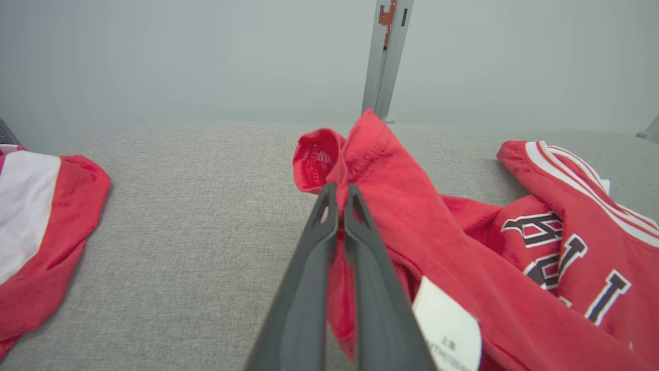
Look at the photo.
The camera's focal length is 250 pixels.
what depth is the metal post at About 55.5 cm.
